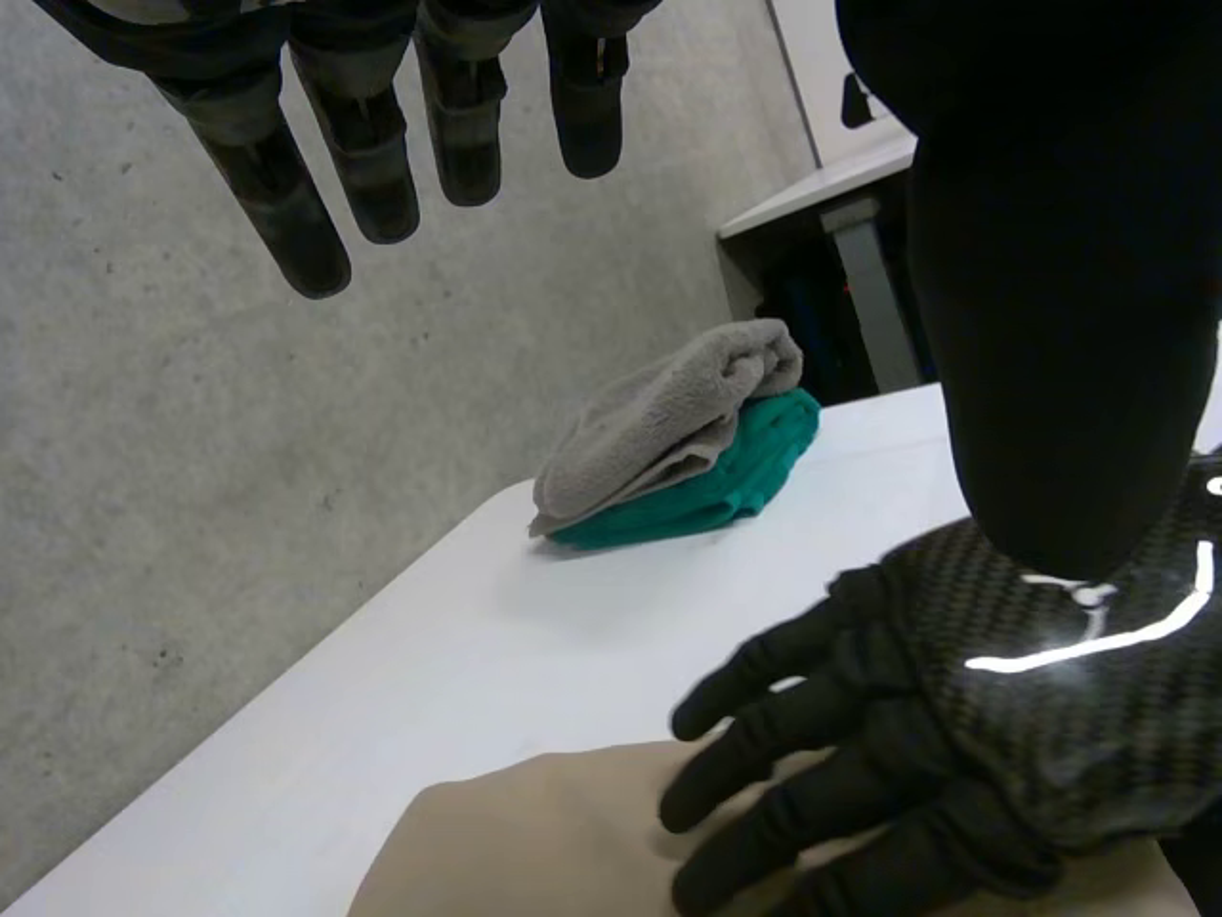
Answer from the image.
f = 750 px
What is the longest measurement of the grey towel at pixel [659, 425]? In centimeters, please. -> 24.5
